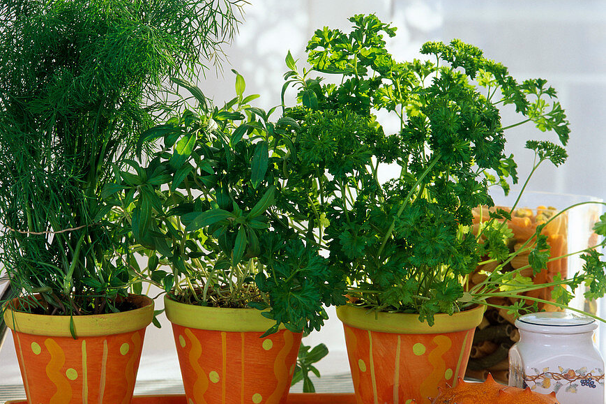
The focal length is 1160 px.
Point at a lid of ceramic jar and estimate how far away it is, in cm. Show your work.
Location: (555, 322)
Endpoints: (515, 322), (595, 323)
Span in the image = √((595 - 515)² + (323 - 322)²) = 80 px
Physical span ≈ 6.3 cm
Distance = focal length · physical span / span in the image = 1160 · 6.3 / 80 = 91.3 cm
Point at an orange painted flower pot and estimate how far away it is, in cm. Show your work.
Location: (81, 365)
Endpoints: (25, 387), (153, 317)
Span in the image = √((153 - 25)² + (387 - 317)²) = 146 px
Physical span ≈ 12.0 cm
Distance = focal length · physical span / span in the image = 1160 · 12.0 / 146 = 95.3 cm
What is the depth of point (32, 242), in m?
0.958
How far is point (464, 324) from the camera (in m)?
0.931
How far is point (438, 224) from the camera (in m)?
0.869
